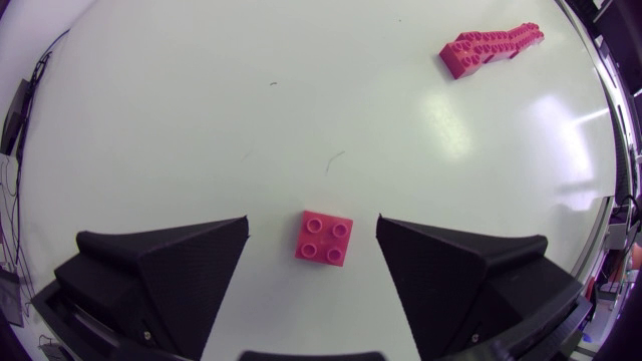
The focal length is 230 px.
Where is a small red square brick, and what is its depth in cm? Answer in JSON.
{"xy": [324, 239], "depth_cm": 13.6}
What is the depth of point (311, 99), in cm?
17.2
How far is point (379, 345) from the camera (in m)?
0.138
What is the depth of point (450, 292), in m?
0.054
